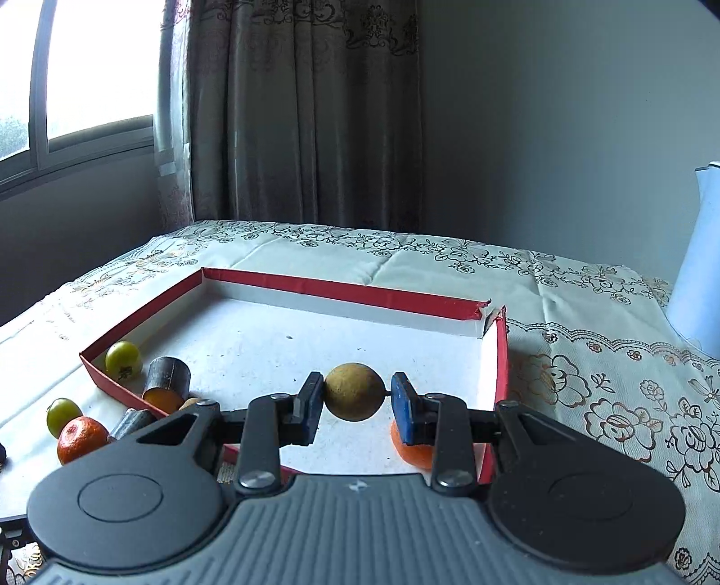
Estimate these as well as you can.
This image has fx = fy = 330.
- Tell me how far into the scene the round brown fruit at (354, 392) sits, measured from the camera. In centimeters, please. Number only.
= 12.3
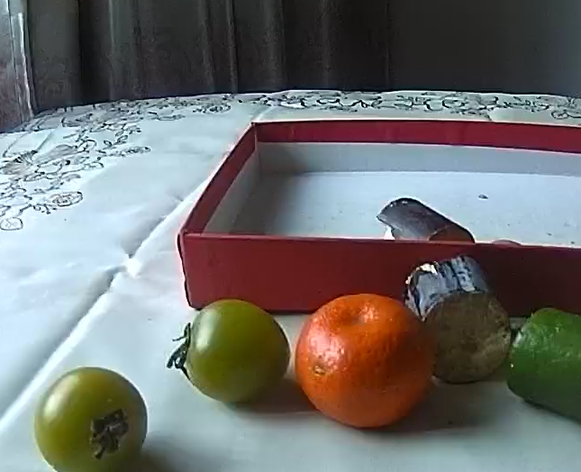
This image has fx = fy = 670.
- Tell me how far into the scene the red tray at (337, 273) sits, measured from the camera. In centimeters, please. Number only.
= 26.4
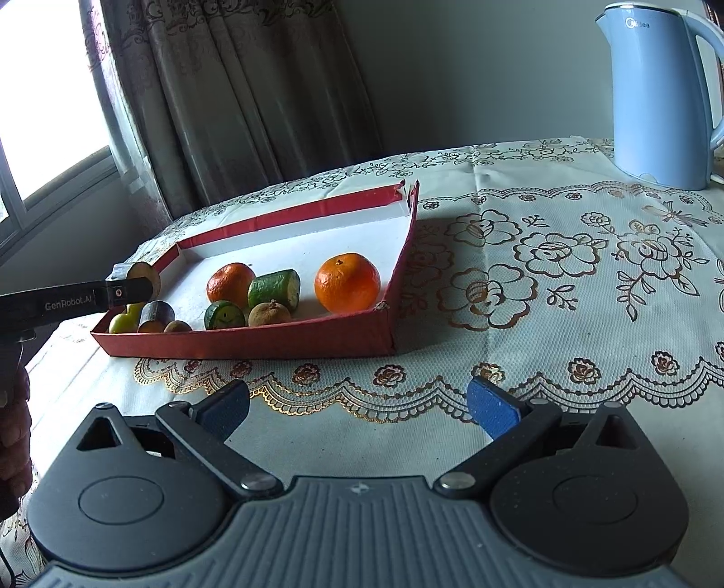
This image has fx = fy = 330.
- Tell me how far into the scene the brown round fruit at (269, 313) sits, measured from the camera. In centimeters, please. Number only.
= 22.1
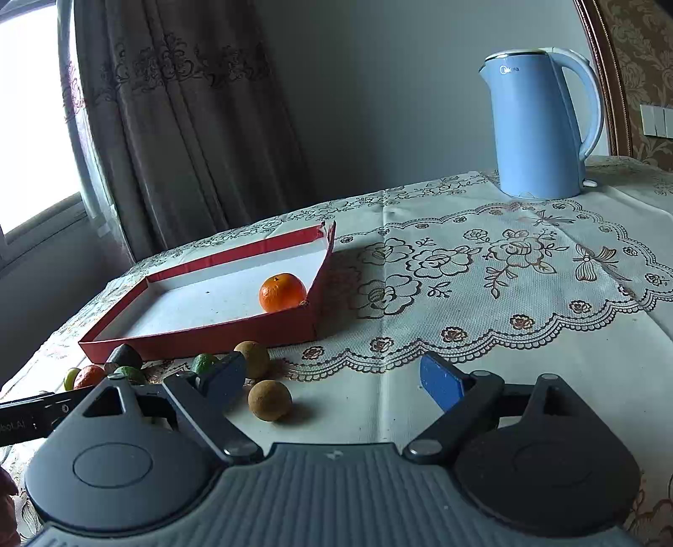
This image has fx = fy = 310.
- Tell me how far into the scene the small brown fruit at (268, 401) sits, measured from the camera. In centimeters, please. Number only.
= 17.8
